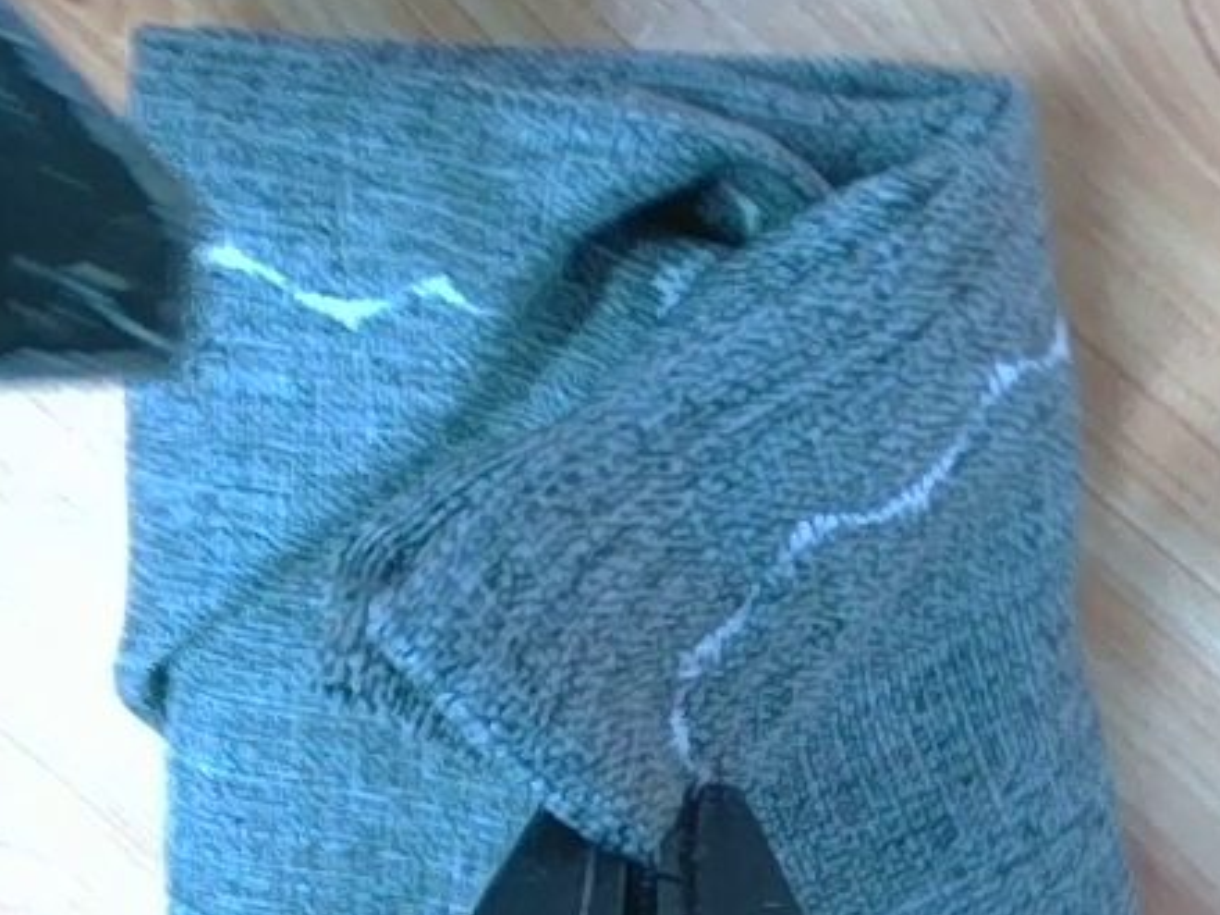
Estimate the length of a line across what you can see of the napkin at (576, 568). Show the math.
True span ≈ 9.1 cm
Opposite edges: (128, 582), (1076, 554)
Span in the image = √((1076 − 128)² + (582 − 554)²) = 948 px
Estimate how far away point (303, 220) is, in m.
0.160
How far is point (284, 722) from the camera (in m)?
0.175
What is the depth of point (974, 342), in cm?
14.7
